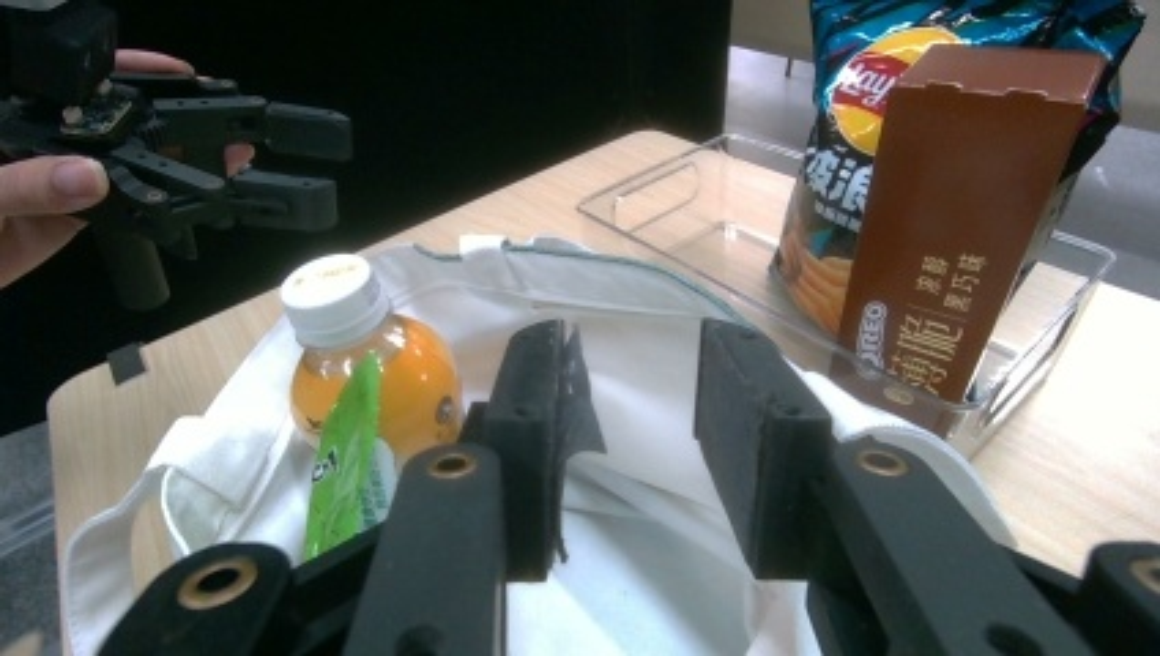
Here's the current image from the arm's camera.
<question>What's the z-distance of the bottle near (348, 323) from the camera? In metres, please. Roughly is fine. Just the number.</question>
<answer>0.19</answer>
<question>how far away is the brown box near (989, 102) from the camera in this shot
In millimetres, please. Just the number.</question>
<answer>179</answer>
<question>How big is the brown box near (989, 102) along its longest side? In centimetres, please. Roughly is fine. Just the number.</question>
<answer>12</answer>
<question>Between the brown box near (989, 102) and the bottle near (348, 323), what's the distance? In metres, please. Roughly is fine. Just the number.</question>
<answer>0.21</answer>
